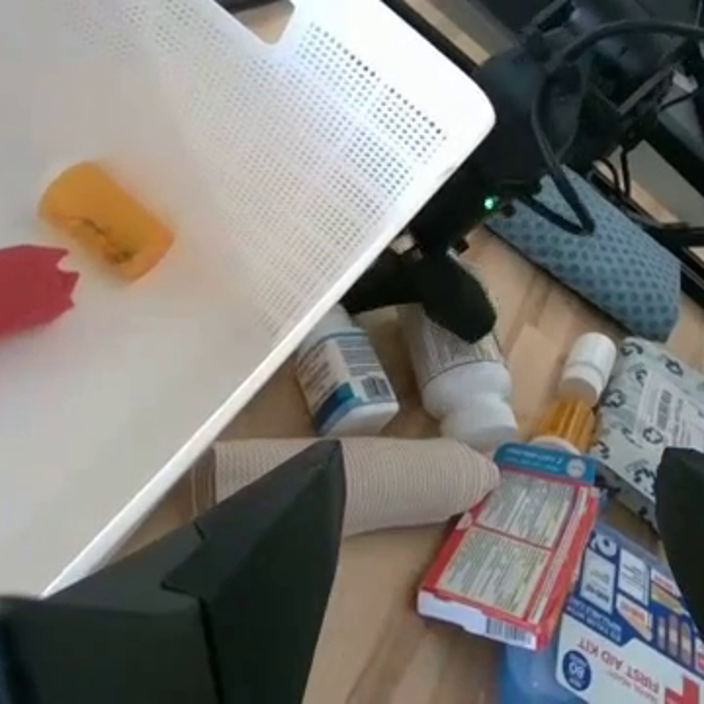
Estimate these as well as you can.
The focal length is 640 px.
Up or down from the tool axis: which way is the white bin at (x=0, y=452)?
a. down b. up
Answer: a. down
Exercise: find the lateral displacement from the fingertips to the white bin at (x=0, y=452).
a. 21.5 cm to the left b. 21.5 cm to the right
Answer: a. 21.5 cm to the left
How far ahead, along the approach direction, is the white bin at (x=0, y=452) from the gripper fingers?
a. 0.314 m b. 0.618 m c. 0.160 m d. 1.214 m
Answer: c. 0.160 m
